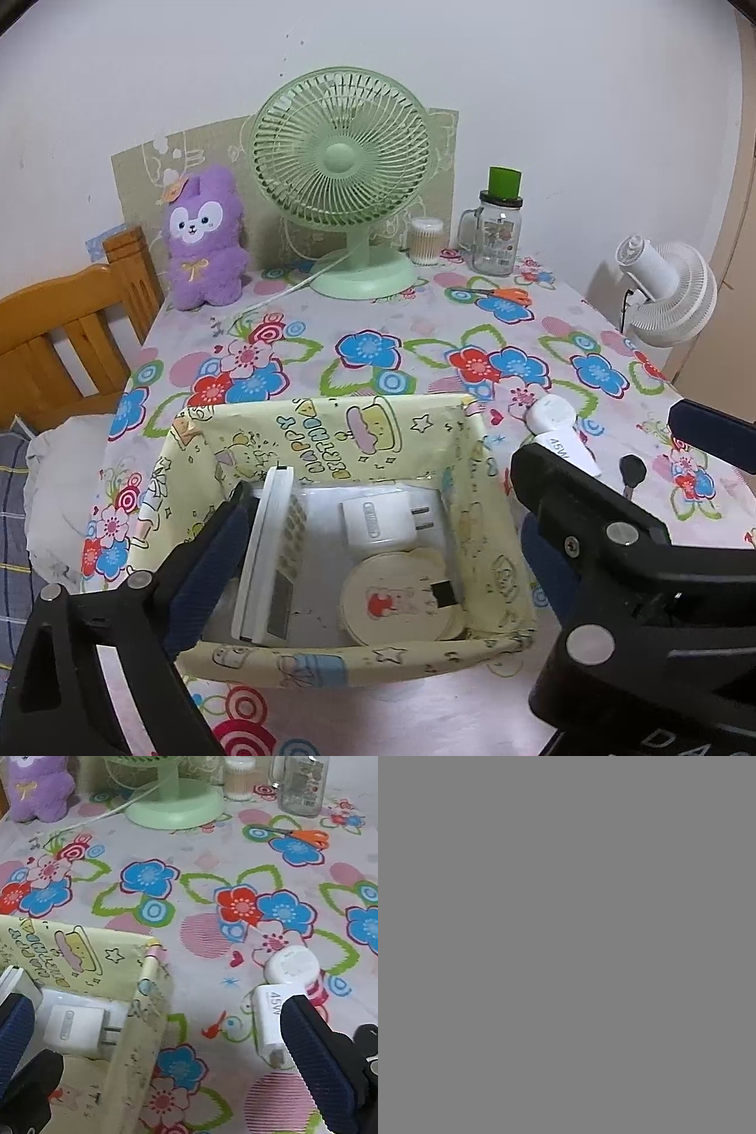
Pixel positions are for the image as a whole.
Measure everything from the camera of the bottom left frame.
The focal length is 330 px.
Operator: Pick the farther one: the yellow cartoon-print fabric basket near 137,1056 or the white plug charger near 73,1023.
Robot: Farther: the white plug charger
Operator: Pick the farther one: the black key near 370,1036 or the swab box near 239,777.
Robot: Farther: the swab box
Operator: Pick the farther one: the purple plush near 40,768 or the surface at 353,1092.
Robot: Farther: the purple plush near 40,768
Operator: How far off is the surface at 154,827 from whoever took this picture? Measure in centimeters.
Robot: Approximately 50.2 cm.
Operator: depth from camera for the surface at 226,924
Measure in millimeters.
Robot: It's 367 mm away.
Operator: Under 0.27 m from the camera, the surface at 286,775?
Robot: No.
